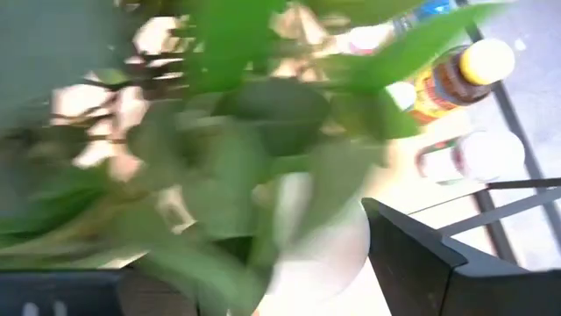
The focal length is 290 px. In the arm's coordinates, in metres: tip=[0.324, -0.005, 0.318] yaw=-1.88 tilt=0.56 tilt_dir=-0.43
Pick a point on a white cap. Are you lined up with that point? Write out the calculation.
White cap: at (493, 154)
Going straight down, the gripper lands at: (271, 213)
Offset right in the picture ≈ 0.242 m
Offset up in the picture ≈ 0.064 m
Picture right, in the arm's axes = (cos(yaw), sin(yaw)) = (cos(-1.88), sin(-1.88)) = (-0.304, -0.953)
Picture up, in the arm's axes = (-sin(yaw), cos(yaw)) = (0.953, -0.304)
Move = offset right × picture right + offset up × picture up = 0.242 × (-0.304, -0.953) + 0.064 × (0.953, -0.304) = (-0.013, -0.250) m
New position = tip + move = (0.324, -0.005) + (-0.013, -0.250) = (0.311, -0.255) m
Length of the move = √((-0.013)² + (-0.250)²) = 0.250 m
Lined up (within 0.02 m)? 0.250 ≥ 0.02, so no
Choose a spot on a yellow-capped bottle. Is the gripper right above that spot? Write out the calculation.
Yellow-capped bottle: at (454, 83)
Going straight down, the gripper lands at: (271, 213)
Offset right in the picture ≈ 0.212 m
Offset up in the picture ≈ 0.152 m
Picture right, in the arm's axes = (cos(yaw), sin(yaw)) = (cos(-1.88), sin(-1.88)) = (-0.304, -0.953)
Picture up, in the arm's axes = (-sin(yaw), cos(yaw)) = (0.953, -0.304)
Move = offset right × picture right + offset up × picture up = 0.212 × (-0.304, -0.953) + 0.152 × (0.953, -0.304) = (0.080, -0.248) m
New position = tip + move = (0.324, -0.005) + (0.080, -0.248) = (0.404, -0.253) m
Length of the move = √(0.080² + (-0.248)²) = 0.261 m
Lined up (within 0.02 m)? 0.261 ≥ 0.02, so no
